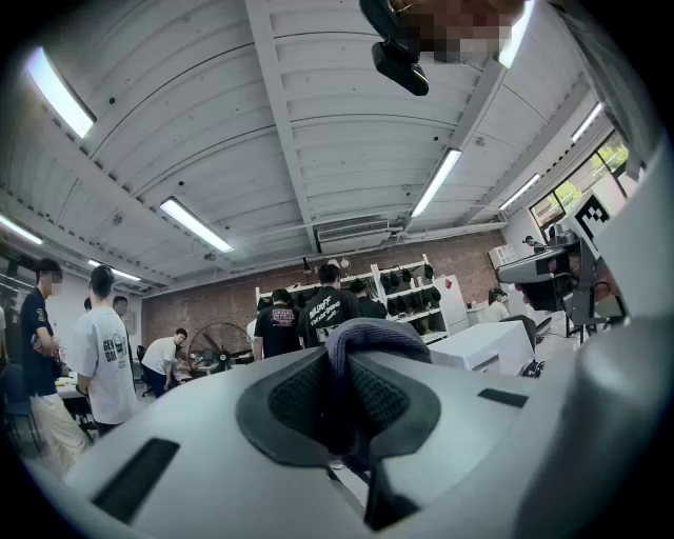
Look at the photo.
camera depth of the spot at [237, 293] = 314.6 cm
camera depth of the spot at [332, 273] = 135.2 cm
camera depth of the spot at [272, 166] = 150.1 cm
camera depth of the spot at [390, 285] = 248.2 cm
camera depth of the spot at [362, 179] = 196.2 cm
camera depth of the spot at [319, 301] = 121.0 cm
